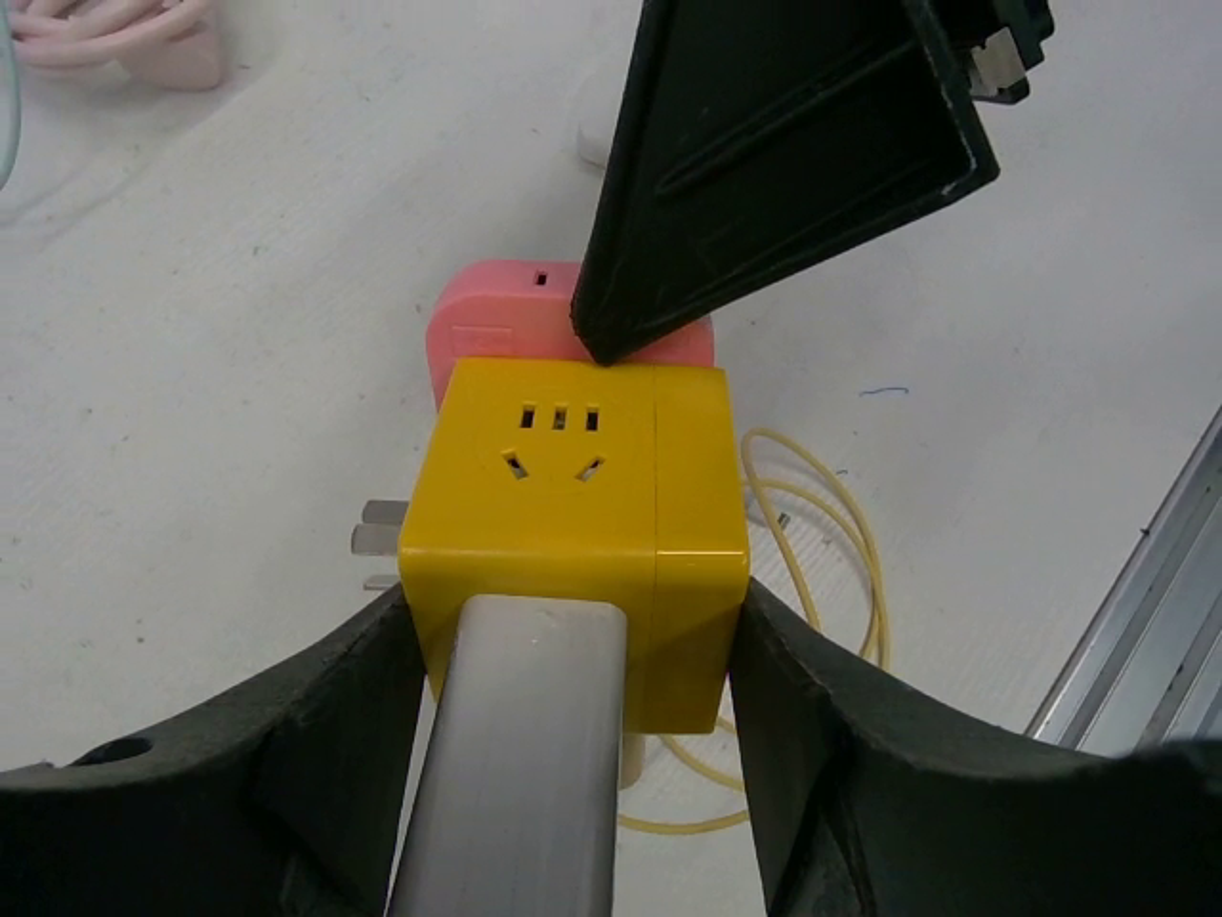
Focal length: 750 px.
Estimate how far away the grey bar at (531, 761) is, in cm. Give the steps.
True span ≈ 2.5 cm
Edge pixels: (428, 755), (616, 766)
Span in pixels = √((616 − 428)² + (766 − 755)²) = 188 px
Depth = focal length × true span ÷ span in pixels = 750 × 2.5 ÷ 188 = 10.0 cm
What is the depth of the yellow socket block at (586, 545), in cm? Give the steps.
True span ≈ 5.6 cm
Edge pixels: (402, 537), (747, 553)
Span in pixels = √((747 − 402)² + (553 − 537)²) = 345 px
Depth = focal length × true span ÷ span in pixels = 750 × 5.6 ÷ 345 = 12.2 cm
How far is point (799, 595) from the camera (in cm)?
30.7
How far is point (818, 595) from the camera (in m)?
0.31
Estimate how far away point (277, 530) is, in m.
0.28
